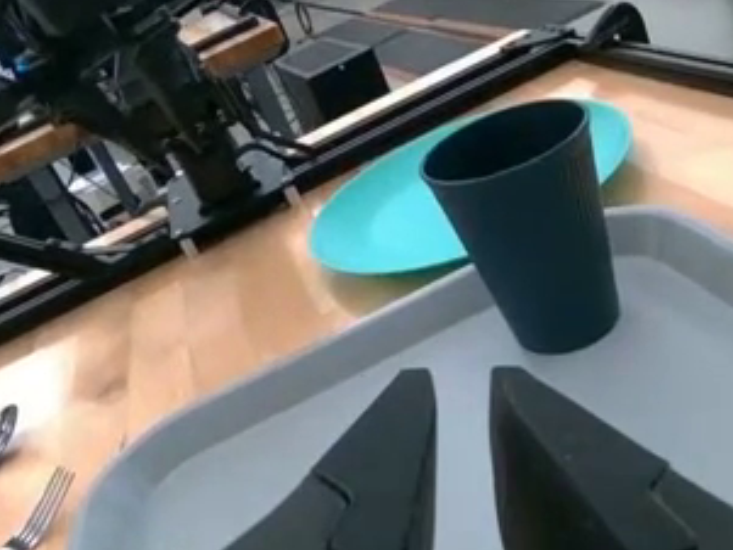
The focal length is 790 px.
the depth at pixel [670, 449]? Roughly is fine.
Looks like 12 in.
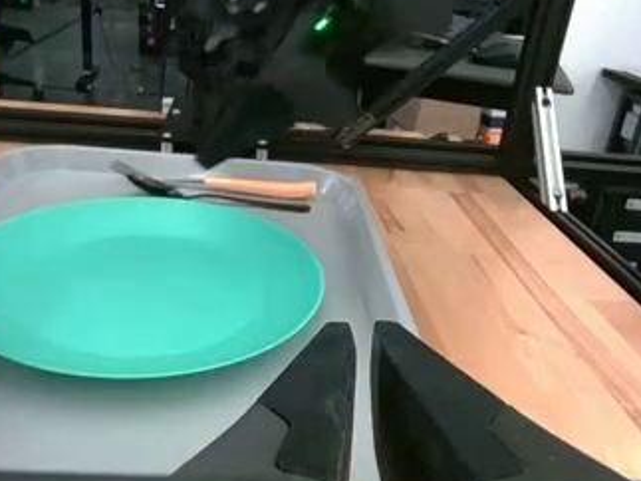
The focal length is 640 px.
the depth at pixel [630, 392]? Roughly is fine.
Looks like 16 in.
